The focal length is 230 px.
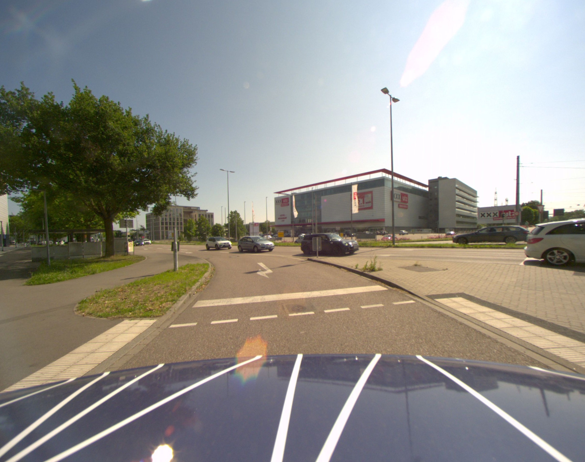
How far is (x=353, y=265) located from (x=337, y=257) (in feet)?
13.8

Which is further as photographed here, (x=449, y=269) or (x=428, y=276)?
(x=449, y=269)

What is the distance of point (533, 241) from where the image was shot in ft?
25.5

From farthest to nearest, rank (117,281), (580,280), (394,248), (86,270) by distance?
(394,248) > (86,270) > (117,281) > (580,280)

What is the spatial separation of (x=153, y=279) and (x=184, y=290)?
11.1ft

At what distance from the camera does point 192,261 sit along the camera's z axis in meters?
15.2

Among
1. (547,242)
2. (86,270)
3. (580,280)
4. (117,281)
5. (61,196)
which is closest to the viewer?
(580,280)

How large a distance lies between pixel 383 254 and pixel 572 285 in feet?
27.8

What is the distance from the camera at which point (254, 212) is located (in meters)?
64.0

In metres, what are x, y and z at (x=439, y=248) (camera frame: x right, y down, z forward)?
(9.82, 1.18, 15.03)

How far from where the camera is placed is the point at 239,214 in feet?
244

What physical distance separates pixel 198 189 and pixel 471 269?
1935cm

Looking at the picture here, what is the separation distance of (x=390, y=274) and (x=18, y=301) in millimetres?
11442

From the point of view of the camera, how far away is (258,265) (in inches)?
512

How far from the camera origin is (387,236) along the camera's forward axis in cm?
4394

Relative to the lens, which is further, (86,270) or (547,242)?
(86,270)

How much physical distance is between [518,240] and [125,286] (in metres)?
14.4

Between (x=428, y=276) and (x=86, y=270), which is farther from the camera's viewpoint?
(x=86, y=270)

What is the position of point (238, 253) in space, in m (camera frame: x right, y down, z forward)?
(-4.84, 2.10, 21.10)

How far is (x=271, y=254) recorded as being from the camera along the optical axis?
62.9 ft

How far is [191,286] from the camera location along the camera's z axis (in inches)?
292

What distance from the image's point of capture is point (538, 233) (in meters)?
7.83

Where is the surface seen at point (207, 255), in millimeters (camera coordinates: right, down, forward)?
(-7463, 2238, 20659)
